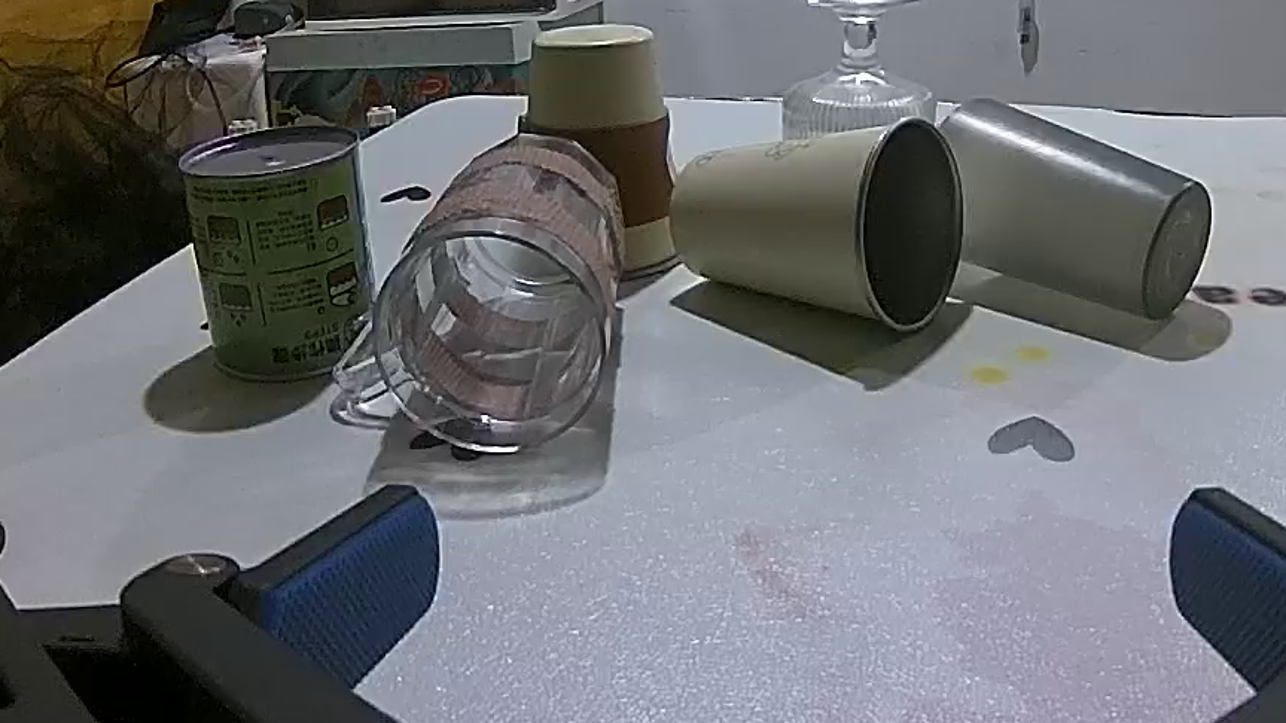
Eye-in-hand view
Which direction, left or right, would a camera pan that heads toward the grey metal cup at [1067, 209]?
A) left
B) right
B) right
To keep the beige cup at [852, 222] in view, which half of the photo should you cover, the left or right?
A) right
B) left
B) left
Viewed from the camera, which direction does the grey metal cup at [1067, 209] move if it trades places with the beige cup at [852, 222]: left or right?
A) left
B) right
A) left
